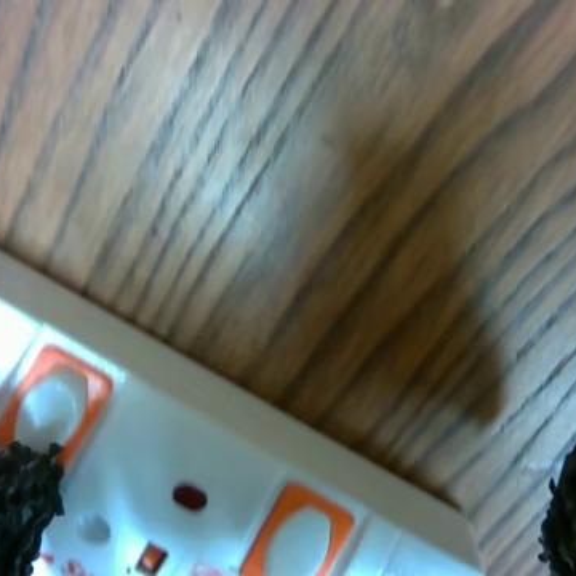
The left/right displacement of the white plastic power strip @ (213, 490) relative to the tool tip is 0.018 m to the left.
